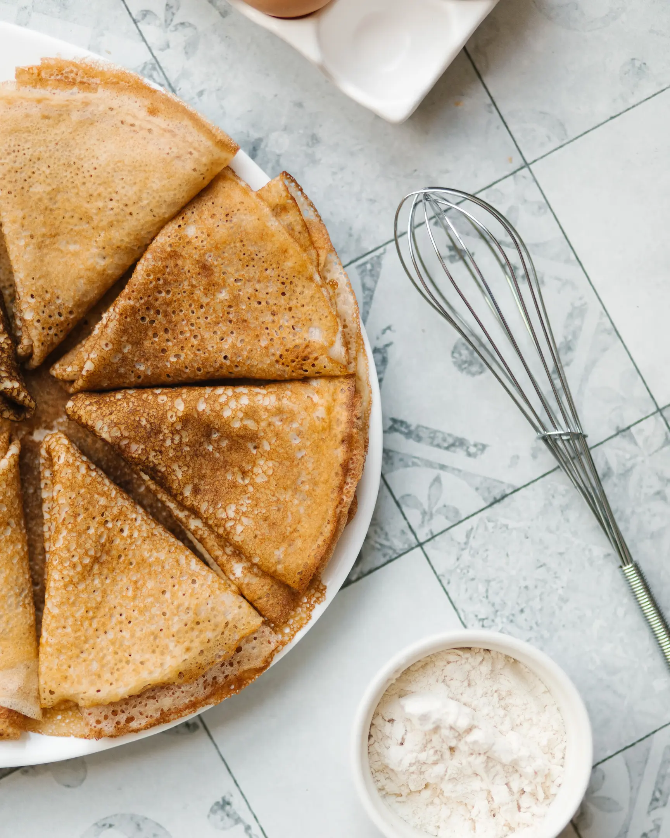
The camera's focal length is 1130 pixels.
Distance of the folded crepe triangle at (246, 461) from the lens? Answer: 448 mm.
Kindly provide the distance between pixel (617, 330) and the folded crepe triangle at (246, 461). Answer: 175 mm.
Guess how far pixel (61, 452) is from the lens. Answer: 446 mm.
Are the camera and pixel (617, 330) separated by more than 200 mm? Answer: Yes.
